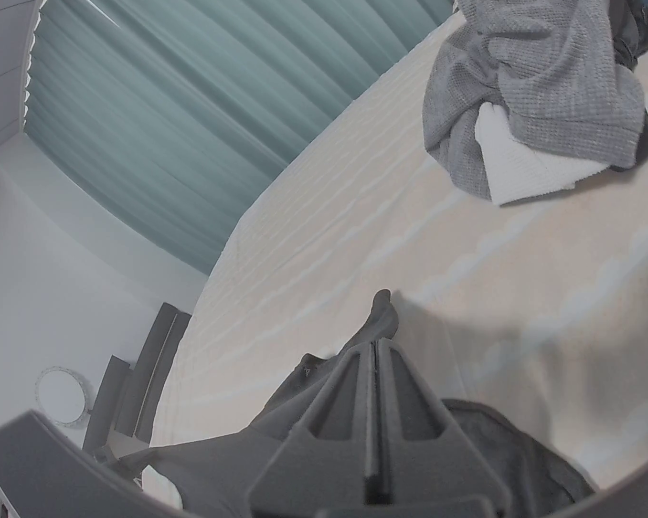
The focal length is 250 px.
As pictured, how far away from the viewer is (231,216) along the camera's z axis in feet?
6.04

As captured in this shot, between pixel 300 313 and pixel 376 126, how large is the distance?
0.44 metres

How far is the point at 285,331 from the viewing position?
0.36 metres

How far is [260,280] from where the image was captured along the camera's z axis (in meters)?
0.57

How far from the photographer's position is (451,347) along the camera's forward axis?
0.515 feet

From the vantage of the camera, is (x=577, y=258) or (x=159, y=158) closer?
(x=577, y=258)

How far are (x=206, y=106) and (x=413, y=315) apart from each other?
1.51 m

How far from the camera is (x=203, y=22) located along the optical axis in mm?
801

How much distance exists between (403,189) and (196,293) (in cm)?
256.7

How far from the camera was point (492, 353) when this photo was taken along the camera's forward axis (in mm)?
131

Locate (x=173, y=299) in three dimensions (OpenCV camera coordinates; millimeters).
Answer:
(-1447, 414, 2264)

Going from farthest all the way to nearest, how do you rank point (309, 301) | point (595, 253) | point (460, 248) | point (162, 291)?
point (162, 291)
point (309, 301)
point (460, 248)
point (595, 253)

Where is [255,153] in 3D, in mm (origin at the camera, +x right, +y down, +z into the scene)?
(-430, -617, 1412)

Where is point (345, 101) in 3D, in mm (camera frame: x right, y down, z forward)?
(90, -806, 1121)

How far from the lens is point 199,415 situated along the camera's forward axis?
0.49 meters

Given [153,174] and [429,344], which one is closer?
[429,344]

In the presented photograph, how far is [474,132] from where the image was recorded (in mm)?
173

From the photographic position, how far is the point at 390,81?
647 millimetres

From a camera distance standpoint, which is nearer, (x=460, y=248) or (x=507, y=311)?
(x=507, y=311)

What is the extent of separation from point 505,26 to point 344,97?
3.957 ft

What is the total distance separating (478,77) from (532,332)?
0.680ft

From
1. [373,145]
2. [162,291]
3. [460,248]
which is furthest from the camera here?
[162,291]

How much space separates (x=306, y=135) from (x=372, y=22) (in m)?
0.69
